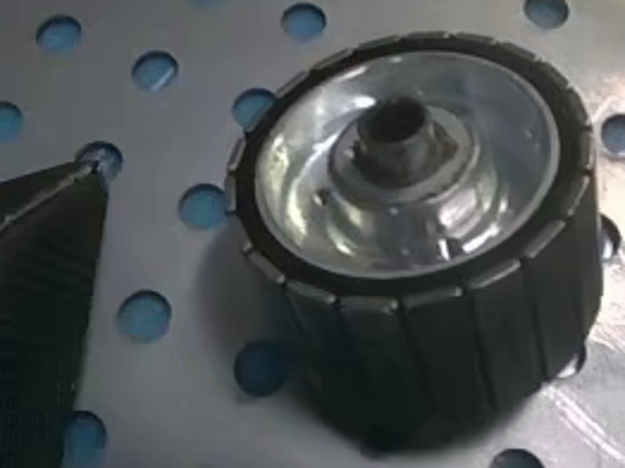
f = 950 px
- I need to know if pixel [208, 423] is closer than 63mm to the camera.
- No
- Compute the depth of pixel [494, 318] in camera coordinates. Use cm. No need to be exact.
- 9cm
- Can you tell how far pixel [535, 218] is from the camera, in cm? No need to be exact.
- 9cm
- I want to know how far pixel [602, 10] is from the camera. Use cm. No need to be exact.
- 13cm
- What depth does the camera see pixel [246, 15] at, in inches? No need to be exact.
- 5in
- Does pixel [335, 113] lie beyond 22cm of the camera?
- No
